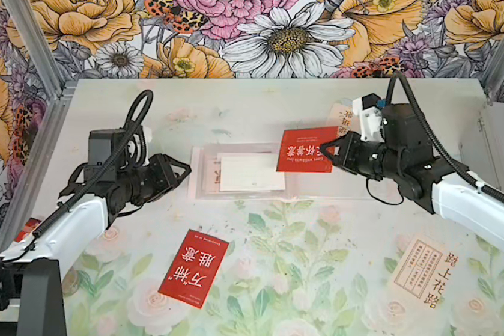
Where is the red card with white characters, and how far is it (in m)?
(191, 276), 0.900 m
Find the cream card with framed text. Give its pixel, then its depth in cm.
(425, 268), 90.8 cm
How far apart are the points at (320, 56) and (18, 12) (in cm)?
74.7
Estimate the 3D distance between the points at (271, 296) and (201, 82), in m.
0.625
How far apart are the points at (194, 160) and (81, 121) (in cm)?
32.9
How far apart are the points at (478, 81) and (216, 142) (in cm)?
75.0
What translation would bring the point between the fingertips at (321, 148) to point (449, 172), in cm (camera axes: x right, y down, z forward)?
14.6, 2.1, -24.3
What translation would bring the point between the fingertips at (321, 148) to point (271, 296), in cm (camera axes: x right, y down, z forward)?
-9.9, 28.4, -1.1
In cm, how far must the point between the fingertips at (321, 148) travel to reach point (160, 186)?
31.4
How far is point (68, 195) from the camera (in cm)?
64.3
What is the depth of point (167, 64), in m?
1.239
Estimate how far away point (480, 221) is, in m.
0.571
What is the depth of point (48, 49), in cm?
118.2
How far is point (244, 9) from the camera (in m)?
1.100
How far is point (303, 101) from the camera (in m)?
1.214
